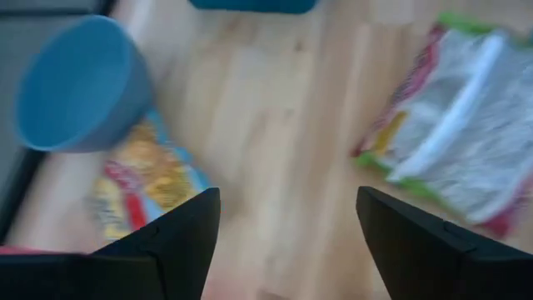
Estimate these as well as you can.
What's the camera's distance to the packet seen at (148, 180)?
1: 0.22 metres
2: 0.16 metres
1: 0.22 metres
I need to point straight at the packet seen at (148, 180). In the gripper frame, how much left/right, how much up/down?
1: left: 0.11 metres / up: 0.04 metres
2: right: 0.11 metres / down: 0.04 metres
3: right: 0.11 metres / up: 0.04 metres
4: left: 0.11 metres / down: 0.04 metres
4: left: 0.11 metres / down: 0.04 metres
